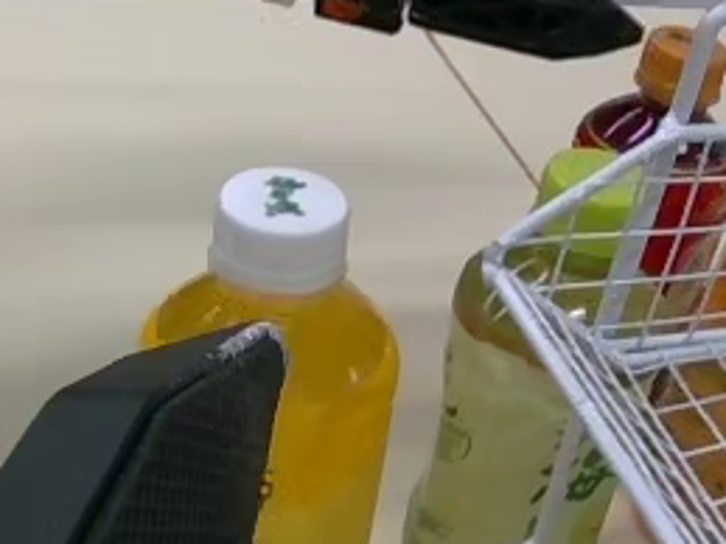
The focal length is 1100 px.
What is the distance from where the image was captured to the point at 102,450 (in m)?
0.07

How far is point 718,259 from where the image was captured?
0.28 metres

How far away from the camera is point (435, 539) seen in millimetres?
336

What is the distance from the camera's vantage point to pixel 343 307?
0.27m

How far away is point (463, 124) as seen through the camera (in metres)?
0.62

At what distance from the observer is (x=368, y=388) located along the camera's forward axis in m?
0.27

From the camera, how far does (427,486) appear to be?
1.095 ft

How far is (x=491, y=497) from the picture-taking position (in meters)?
0.31
